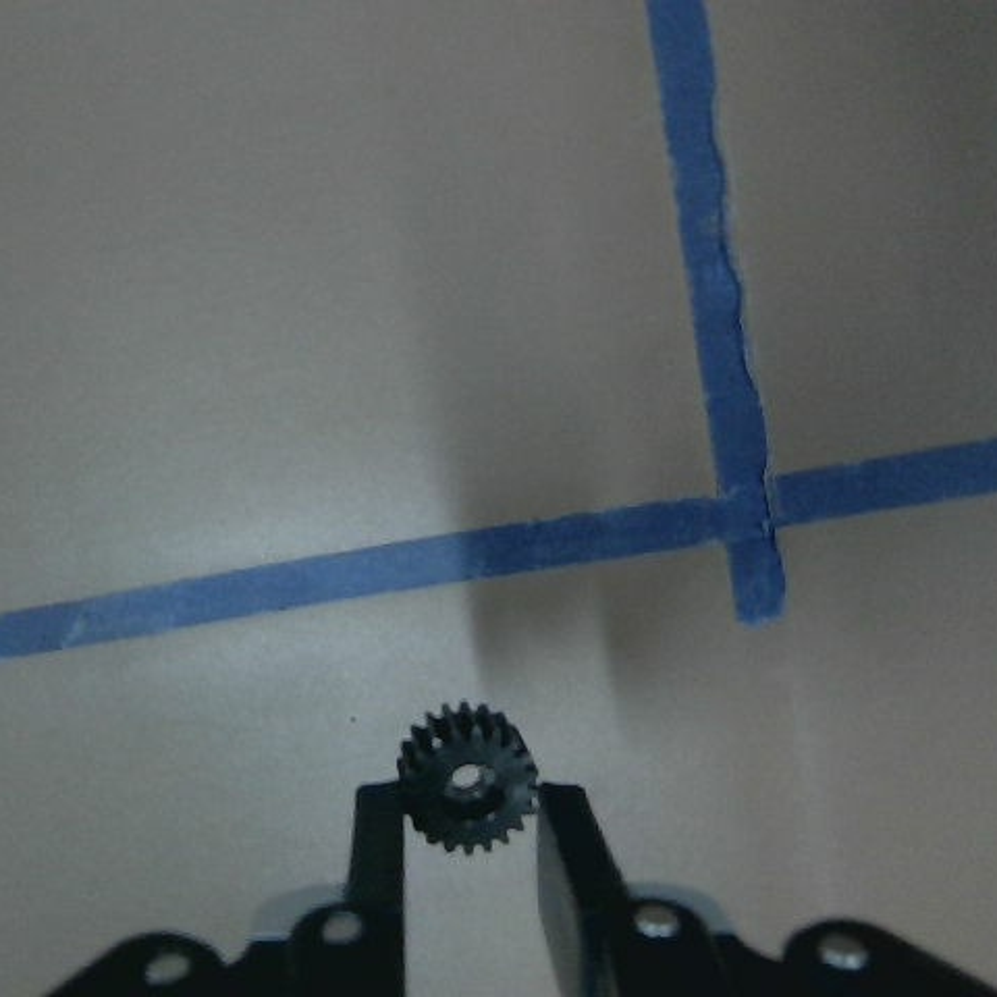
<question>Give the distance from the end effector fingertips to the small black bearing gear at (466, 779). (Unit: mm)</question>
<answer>around 12 mm</answer>
